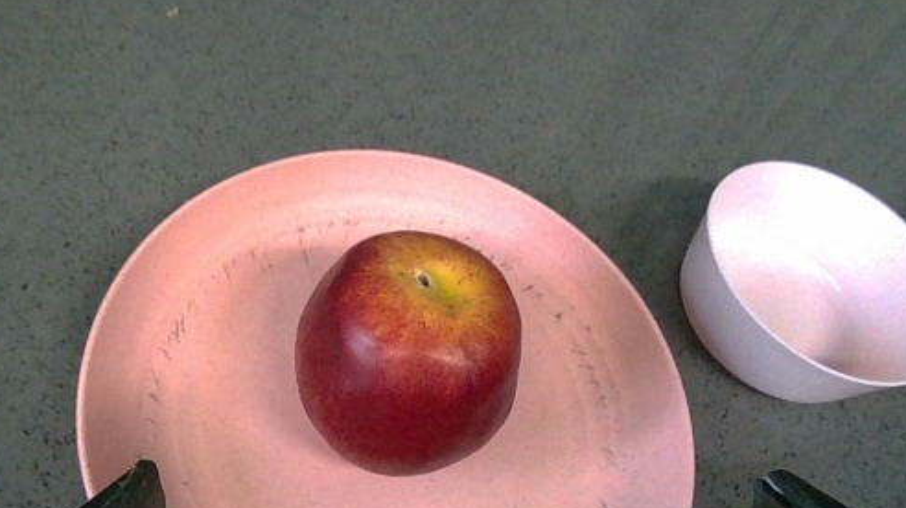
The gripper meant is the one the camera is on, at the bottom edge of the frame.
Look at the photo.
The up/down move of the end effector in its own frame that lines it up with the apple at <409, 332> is 4.2 centimetres down.
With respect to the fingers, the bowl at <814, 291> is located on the right.
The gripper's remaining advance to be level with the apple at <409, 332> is 11.8 centimetres.
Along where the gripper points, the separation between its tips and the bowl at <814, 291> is 24.6 centimetres.
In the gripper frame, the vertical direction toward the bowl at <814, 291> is down.
